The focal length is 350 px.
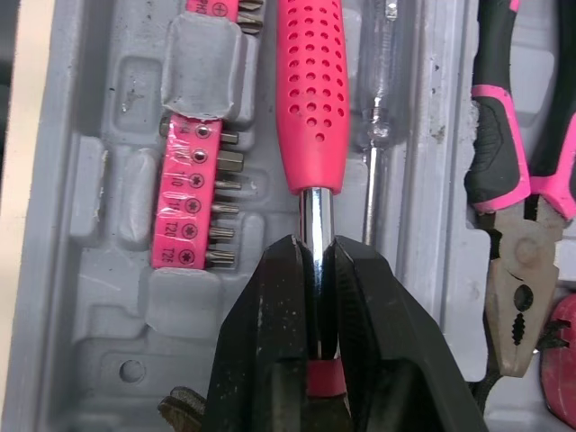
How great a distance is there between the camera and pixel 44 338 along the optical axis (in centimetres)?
10.2

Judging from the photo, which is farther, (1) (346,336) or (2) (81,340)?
(2) (81,340)

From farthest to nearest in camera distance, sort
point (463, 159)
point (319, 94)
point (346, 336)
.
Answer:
1. point (463, 159)
2. point (319, 94)
3. point (346, 336)

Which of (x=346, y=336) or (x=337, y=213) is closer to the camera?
(x=346, y=336)

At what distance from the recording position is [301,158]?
0.10 metres

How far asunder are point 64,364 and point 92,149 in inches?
2.61

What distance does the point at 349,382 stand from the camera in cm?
7.2

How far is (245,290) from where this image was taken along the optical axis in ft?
0.27

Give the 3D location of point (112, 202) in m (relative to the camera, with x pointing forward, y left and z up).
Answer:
(0.113, 0.056, 0.005)

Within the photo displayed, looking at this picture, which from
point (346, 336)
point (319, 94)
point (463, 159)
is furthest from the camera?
point (463, 159)

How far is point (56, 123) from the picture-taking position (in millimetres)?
103

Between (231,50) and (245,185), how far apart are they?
0.04 m

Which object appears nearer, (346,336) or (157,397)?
(346,336)

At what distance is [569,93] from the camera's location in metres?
0.13

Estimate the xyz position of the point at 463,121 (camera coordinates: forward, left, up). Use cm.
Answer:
(12.0, -6.0, 3.3)

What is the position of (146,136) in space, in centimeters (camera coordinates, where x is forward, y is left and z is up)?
(11.7, 4.7, 2.8)

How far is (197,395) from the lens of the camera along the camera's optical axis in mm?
111

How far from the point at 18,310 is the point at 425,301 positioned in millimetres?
124

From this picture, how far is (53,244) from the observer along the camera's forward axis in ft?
0.34

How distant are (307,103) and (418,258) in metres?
0.06

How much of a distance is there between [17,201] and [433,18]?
0.15 m

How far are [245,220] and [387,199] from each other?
0.05m

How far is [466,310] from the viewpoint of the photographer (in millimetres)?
121
